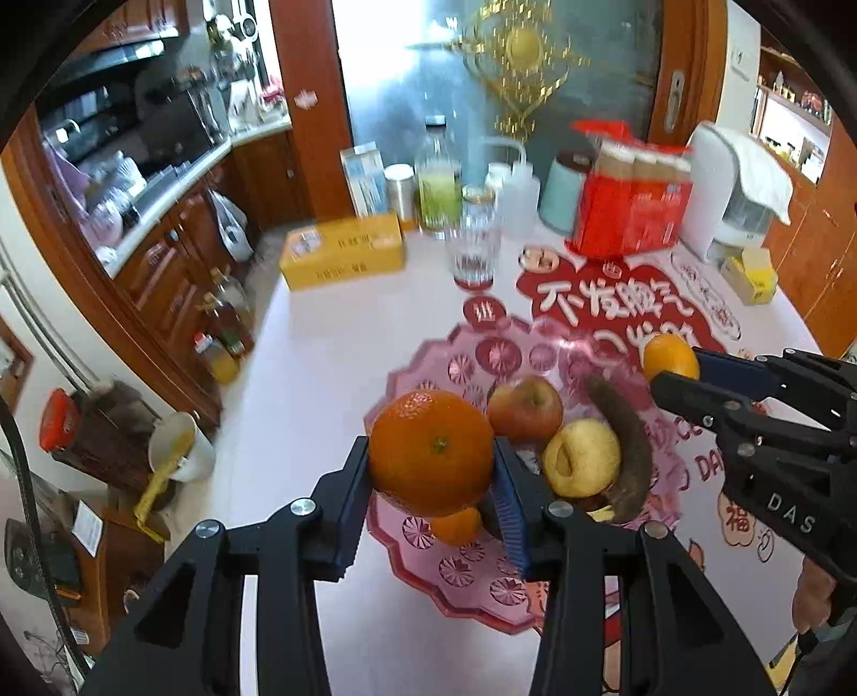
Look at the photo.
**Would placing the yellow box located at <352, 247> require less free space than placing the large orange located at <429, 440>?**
No

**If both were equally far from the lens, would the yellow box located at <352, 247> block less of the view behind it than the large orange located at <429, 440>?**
No

